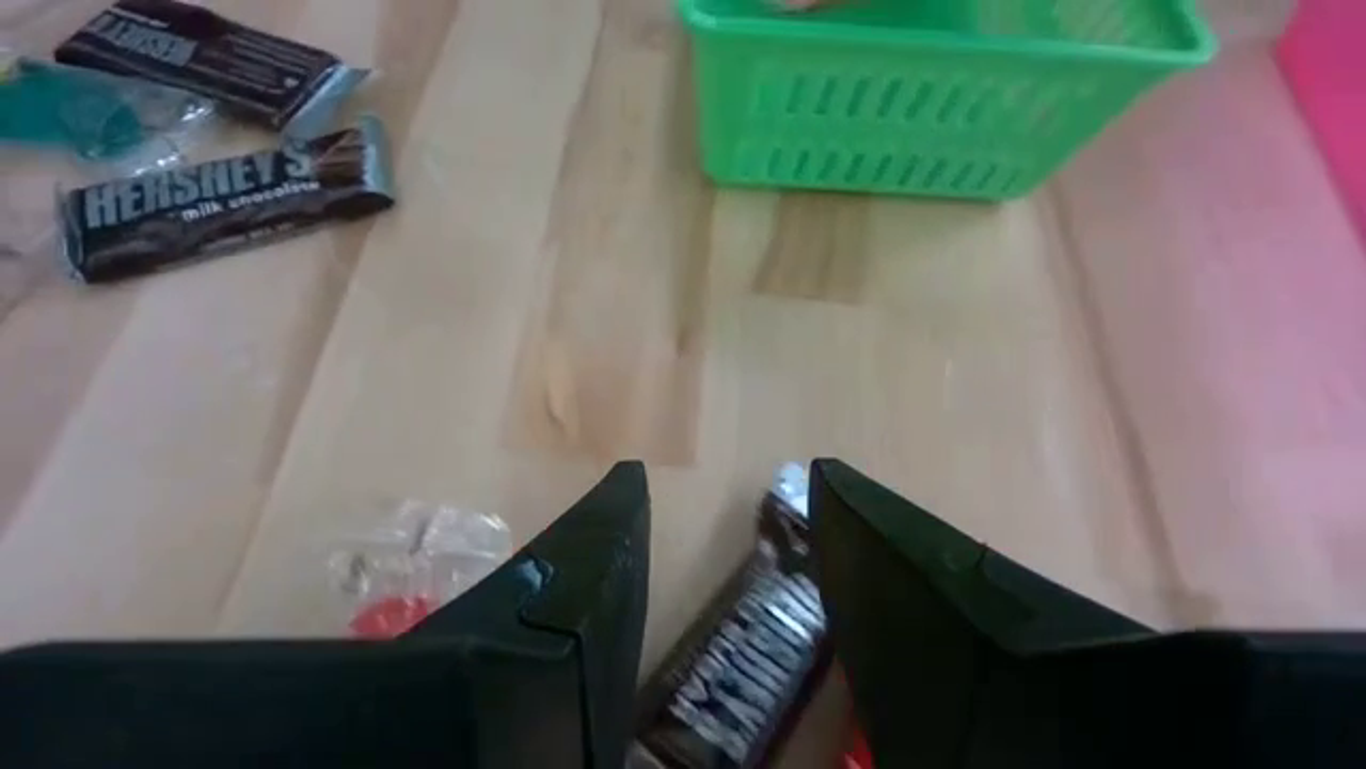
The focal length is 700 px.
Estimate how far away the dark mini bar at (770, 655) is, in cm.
12.3
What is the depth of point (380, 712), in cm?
3.3
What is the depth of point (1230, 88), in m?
0.23
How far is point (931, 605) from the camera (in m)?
0.07
